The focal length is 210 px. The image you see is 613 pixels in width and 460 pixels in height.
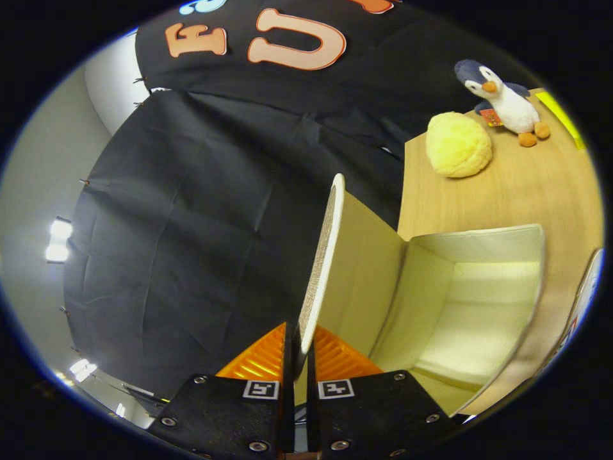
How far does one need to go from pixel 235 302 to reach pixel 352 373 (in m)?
0.759

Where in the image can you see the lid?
(323,255)

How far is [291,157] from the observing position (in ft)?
2.818

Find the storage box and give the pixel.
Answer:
(477,300)

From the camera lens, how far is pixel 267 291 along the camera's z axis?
77.2 centimetres

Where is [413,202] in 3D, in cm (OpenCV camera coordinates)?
(30.9, -9.5, 54.8)

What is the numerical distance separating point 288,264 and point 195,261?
1.191 ft

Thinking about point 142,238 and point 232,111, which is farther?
point 232,111

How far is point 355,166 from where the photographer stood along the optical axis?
0.927 m

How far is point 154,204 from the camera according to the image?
677 mm

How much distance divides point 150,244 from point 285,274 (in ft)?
1.847

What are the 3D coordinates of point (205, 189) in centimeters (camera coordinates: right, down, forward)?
(-39.3, -18.5, 74.6)

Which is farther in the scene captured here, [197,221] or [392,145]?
[392,145]

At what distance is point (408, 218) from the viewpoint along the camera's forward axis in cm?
55.0

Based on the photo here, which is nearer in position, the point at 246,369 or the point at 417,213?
the point at 246,369

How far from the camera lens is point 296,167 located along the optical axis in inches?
34.13

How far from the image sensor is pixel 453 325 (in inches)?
10.60

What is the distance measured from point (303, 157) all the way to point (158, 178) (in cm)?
63.5

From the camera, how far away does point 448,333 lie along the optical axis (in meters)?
0.271
